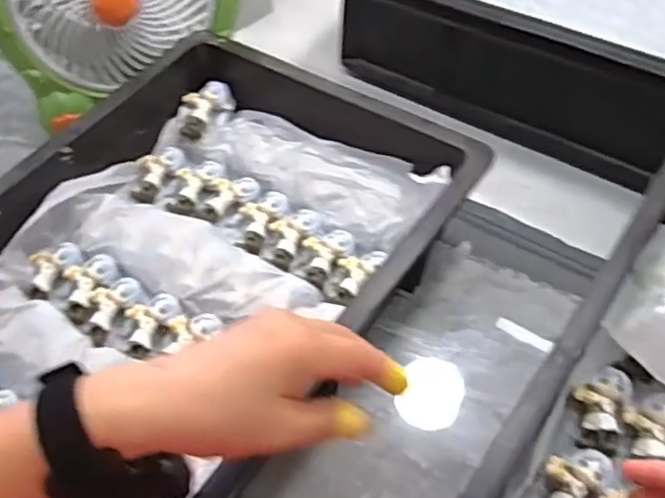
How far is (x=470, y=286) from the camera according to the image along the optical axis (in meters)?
0.562

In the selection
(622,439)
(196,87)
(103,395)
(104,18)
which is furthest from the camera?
(196,87)

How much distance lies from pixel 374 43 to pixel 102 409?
520 mm

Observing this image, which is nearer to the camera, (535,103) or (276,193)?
(276,193)

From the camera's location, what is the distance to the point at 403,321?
0.538 meters

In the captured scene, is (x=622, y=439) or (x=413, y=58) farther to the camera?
(x=413, y=58)

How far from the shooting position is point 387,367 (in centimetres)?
32.9

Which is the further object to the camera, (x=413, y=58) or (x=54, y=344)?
(x=413, y=58)

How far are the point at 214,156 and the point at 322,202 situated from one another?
116 mm

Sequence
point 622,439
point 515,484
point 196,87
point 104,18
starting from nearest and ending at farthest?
point 515,484, point 622,439, point 104,18, point 196,87

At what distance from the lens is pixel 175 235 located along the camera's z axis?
54.4 cm

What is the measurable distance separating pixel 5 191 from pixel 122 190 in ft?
0.374

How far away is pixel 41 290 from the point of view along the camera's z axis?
1.703 ft

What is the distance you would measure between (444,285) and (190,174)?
0.242 m

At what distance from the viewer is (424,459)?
1.539 ft

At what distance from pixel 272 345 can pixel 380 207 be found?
0.954 ft

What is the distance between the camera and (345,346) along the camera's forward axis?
312 millimetres

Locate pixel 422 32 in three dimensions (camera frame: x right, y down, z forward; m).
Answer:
(0.083, -0.206, 0.665)

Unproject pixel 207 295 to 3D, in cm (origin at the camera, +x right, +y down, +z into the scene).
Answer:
(-9.9, 3.7, 51.4)

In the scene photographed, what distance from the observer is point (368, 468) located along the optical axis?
463mm

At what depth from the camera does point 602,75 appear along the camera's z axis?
620 mm

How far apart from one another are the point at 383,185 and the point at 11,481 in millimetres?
382

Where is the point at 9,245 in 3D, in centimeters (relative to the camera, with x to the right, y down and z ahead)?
(-25.7, -0.3, 50.4)
